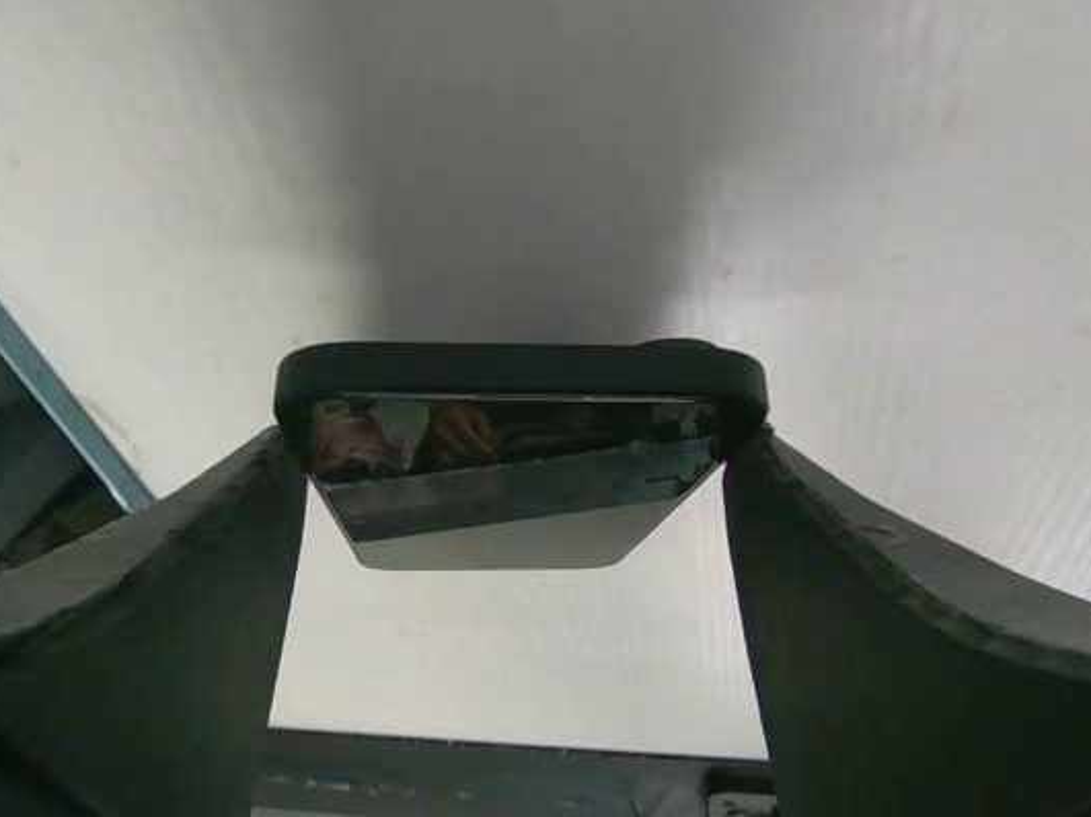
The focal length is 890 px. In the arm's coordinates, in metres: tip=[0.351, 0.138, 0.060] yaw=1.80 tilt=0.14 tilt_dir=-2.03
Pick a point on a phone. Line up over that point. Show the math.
Phone: pixel (496, 456)
Where the gripper would land: (523, 438)
Offset right in the picture ≈ -0.004 m
Offset up in the picture ≈ 0.002 m
Picture right, in the arm's axes = (cos(yaw), sin(yaw)) = (cos(1.80), sin(1.80)) = (-0.227, 0.974)
Picture up, in the arm's axes = (-sin(yaw), cos(yaw)) = (-0.974, -0.227)
Move = offset right × picture right + offset up × picture up = -0.004 × (-0.227, 0.974) + 0.002 × (-0.974, -0.227) = (-0.001, -0.004) m
New position = tip + move = (0.351, 0.138) + (-0.001, -0.004) = (0.350, 0.134) m
Length of the move = √((-0.001)² + (-0.004)²) = 0.004 m
Lined up already (within 0.02 m)? 0.004 < 0.02, so yes
